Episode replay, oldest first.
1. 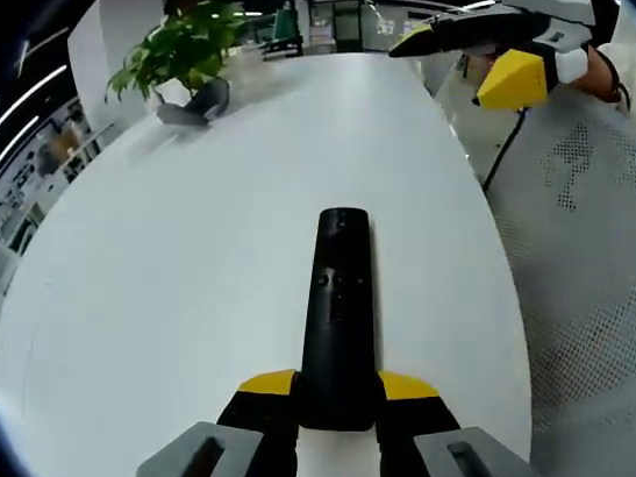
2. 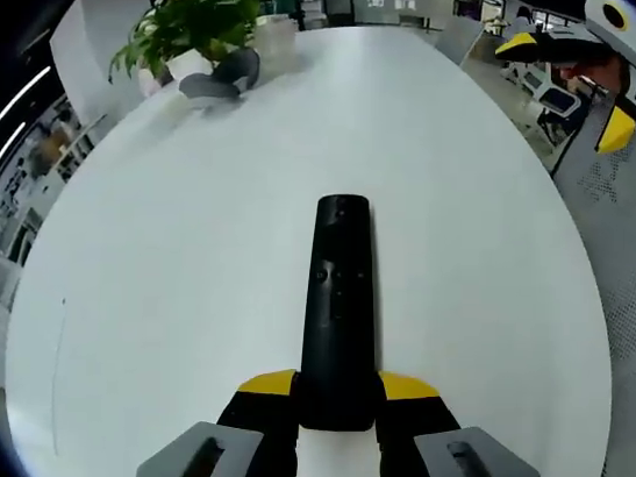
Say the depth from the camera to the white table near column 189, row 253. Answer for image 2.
The depth of the white table near column 189, row 253 is 19 cm.
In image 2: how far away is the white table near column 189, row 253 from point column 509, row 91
Measured in 3D, the distance from point column 509, row 91 to the white table near column 189, row 253 is 344 cm.
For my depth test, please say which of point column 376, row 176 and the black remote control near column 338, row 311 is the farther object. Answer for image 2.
Measured from the camera, the farther of point column 376, row 176 and the black remote control near column 338, row 311 is point column 376, row 176.
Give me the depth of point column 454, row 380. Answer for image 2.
In camera coordinates, point column 454, row 380 has a depth of 11 cm.
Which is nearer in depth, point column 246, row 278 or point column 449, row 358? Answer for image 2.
Of the two, point column 246, row 278 and point column 449, row 358, the one nearest the camera is point column 449, row 358.
